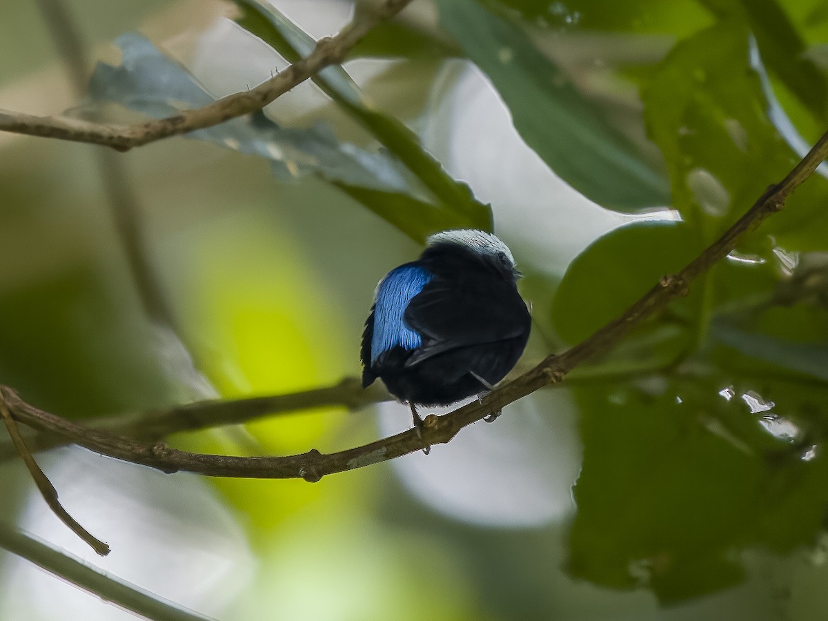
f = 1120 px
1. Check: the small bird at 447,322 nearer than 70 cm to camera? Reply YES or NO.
YES
